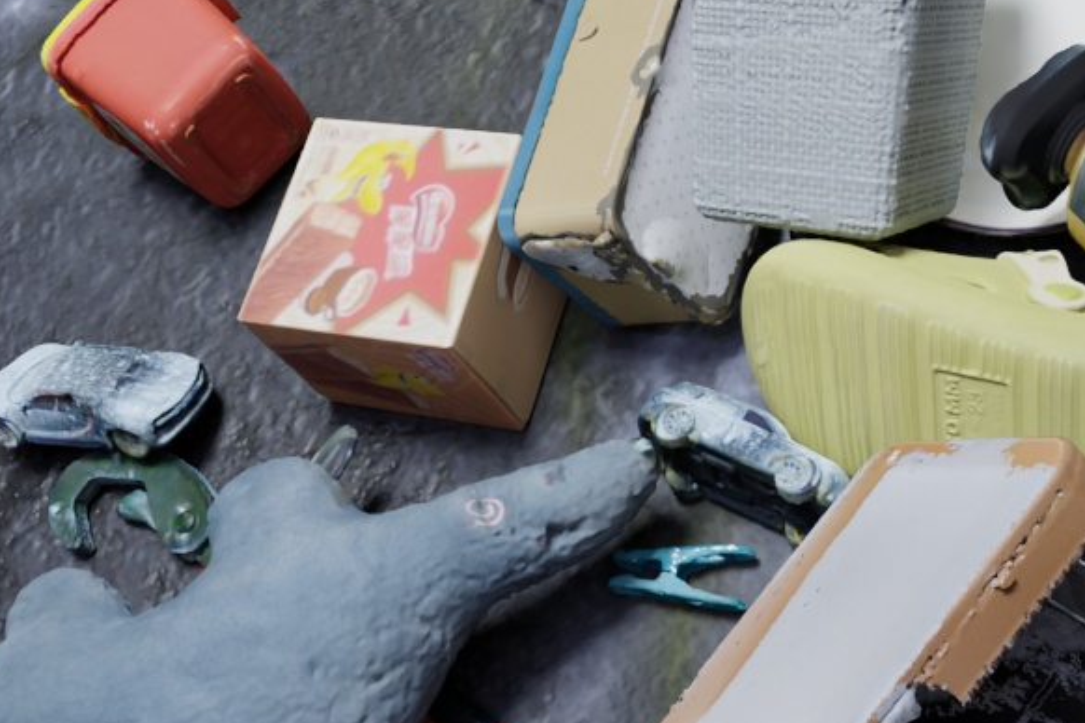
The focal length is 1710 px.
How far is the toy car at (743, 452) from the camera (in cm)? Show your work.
Endpoints: (638, 419), (837, 499)
Real span: about 7.9 cm
Span in the image = sqrt((837 - 638)^2 + (499 - 419)^2) = 214 px
Distance = focal length * real span / span in the image = 1710 * 7.9 / 214 = 63.1 cm
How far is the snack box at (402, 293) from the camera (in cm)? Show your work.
Endpoints: (238, 311), (564, 309)
Real span: about 12.9 cm
Span in the image = sqrt((564 - 238)^2 + (311 - 309)^2) = 326 px
Distance = focal length * real span / span in the image = 1710 * 12.9 / 326 = 67.7 cm
